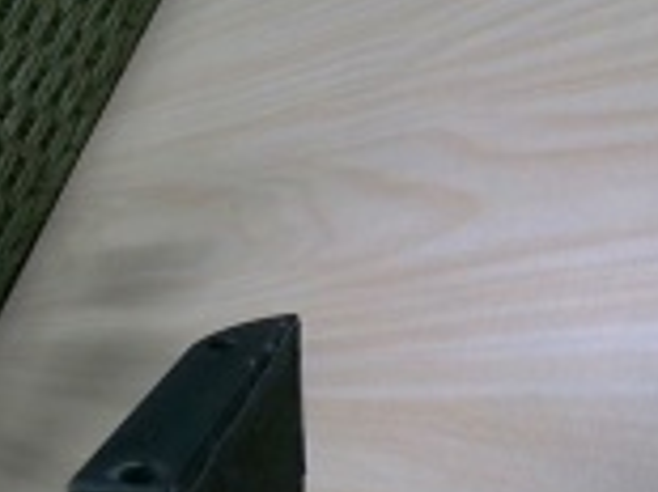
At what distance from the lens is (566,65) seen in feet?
0.731

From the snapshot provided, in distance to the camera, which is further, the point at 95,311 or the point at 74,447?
the point at 95,311

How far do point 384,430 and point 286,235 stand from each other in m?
0.091

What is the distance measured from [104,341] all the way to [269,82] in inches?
4.39

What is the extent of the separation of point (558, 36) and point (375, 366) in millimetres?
95

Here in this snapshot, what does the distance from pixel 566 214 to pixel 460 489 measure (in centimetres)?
6.4

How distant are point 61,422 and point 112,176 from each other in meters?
0.124

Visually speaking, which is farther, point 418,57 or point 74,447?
point 74,447

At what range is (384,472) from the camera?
0.668ft

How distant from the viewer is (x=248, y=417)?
0.279 feet

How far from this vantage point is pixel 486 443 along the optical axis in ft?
0.606

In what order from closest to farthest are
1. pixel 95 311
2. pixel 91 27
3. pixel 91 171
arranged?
pixel 95 311
pixel 91 171
pixel 91 27

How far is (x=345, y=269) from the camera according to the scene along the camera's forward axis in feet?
0.830

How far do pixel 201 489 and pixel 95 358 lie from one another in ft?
0.932

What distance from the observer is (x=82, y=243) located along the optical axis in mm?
411

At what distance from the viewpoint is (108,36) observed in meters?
0.484

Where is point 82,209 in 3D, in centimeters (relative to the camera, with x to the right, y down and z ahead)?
(-10.6, -1.5, 43.4)

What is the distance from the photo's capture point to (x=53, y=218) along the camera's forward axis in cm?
46.0

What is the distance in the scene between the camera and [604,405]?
0.166 m

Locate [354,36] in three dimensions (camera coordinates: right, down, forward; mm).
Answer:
(10, -69, 314)

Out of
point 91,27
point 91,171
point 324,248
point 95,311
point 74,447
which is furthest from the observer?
point 91,27

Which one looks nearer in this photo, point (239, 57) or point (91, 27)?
point (239, 57)

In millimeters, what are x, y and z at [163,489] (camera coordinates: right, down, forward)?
(-12, 18, 71)
